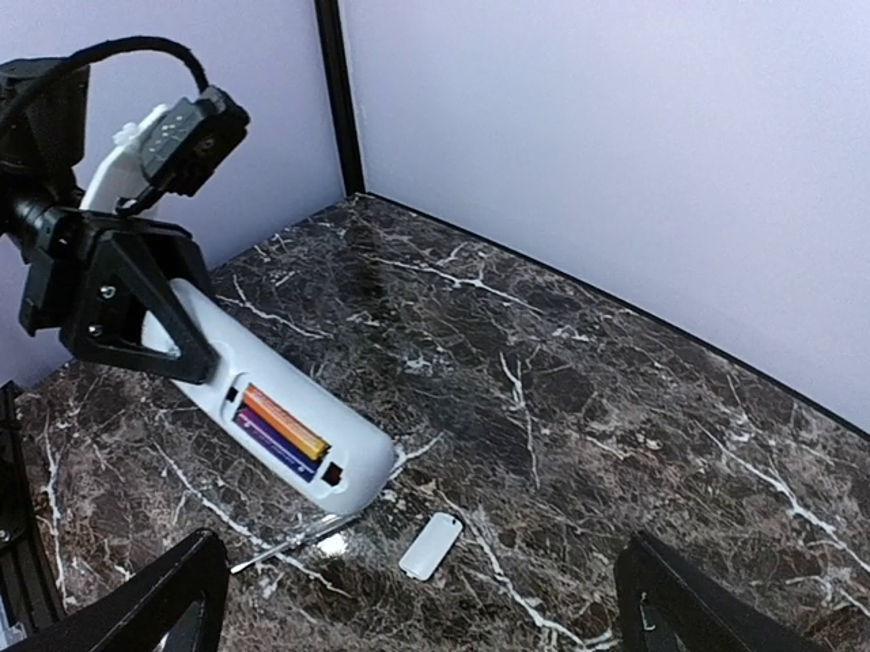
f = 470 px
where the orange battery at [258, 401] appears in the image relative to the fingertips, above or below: above
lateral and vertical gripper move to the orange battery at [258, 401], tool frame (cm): left by 7, down by 2
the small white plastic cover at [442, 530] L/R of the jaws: right
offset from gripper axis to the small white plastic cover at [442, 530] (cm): right by 2, down by 22
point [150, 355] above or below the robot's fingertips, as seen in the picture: above
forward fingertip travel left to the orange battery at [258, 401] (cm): 9
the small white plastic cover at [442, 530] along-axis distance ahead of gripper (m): 0.19
